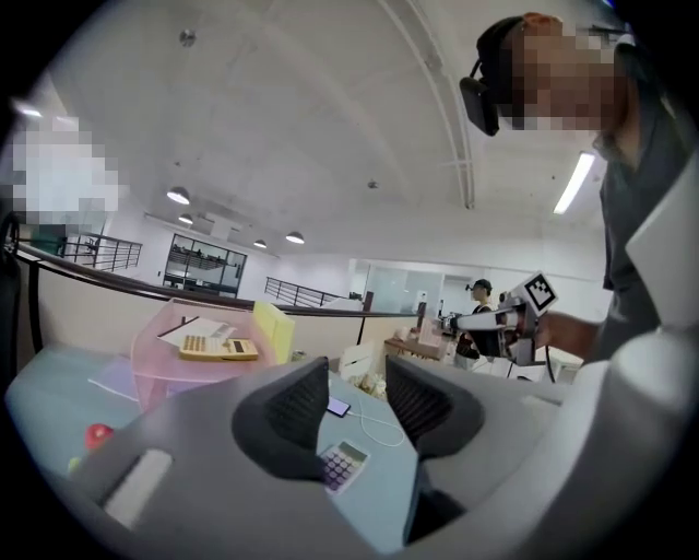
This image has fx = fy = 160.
Out of pixel (284, 271) and pixel (407, 210), the one further from the camera is pixel (284, 271).
Along the camera's viewing axis, pixel (277, 173) is three hundred nine centimetres out.
Seen from the camera, pixel (427, 197) lies at a depth of three hundred twenty-eight centimetres.
Relative to the camera, pixel (224, 339) sits at a depth of twenty-nine centimetres.
